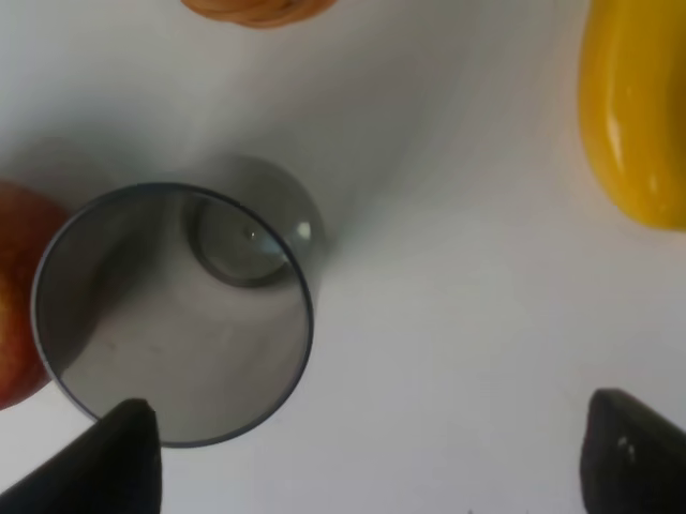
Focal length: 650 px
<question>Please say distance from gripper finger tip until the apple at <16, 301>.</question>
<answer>121 mm</answer>
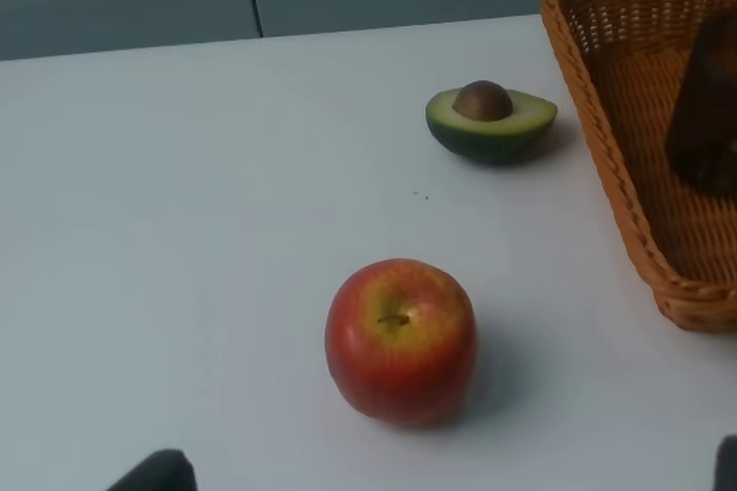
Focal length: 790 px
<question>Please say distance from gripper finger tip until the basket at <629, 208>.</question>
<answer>328 mm</answer>
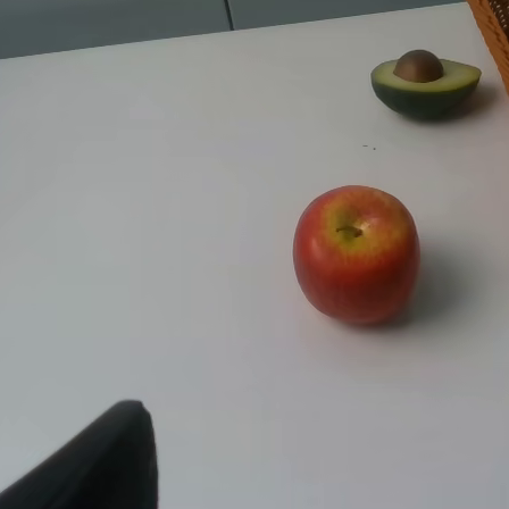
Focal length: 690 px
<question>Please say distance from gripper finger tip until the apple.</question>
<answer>268 mm</answer>
